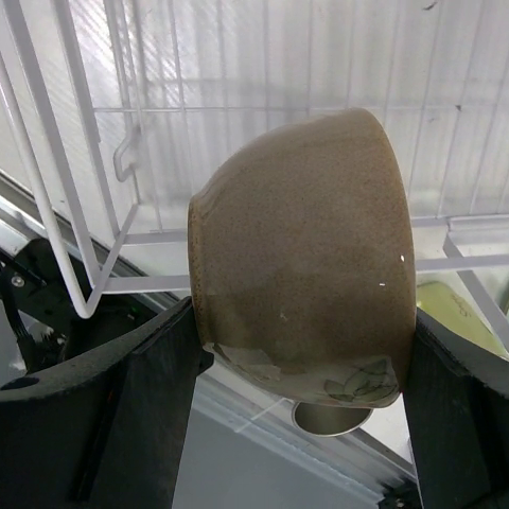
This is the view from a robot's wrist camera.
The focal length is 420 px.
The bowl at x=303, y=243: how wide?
The physical width of the bowl at x=303, y=243 comes out to 67 mm.
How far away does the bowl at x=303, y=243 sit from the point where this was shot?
The distance between the lens and the bowl at x=303, y=243 is 116 mm.
